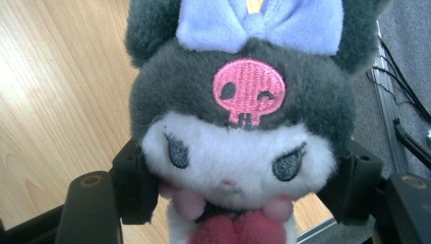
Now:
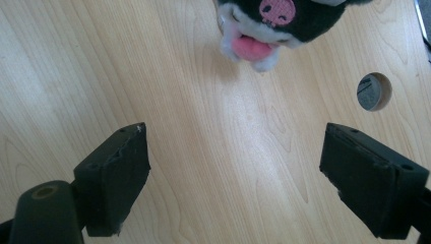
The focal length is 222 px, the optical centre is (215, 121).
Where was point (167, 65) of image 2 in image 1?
[127, 75]
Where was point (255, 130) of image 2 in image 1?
hidden
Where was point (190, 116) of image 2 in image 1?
hidden
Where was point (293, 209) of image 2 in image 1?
hidden
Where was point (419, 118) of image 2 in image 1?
hidden
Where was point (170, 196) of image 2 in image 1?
hidden
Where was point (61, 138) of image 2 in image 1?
[43, 134]
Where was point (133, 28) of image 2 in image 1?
[98, 46]
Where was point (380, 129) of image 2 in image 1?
hidden
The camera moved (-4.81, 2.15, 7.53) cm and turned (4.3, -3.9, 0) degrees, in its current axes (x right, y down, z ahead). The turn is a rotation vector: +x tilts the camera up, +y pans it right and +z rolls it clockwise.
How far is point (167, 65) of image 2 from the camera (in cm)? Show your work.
Same point in image 1: (127, 75)
Lens distortion: small
With the camera's turn undone = (127, 75) rotated by (-4.3, 3.9, 0) degrees = (145, 93)
Disparity in y = 93 - 65 = 28 px
Pixels from centre = 93 - 121 = -28 px
Depth = (focal length * move down - pixels from centre * move ahead) / disparity = (222 * 2.15 - (-28) * 7.53) / 28 = (477.3 - (-210.84)) / 28 = 688.14 / 28 = 24.6 cm
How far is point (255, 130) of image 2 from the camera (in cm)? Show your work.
Same point in image 1: hidden, so can't triangulate
Depth by eye ≈ 26.5 cm
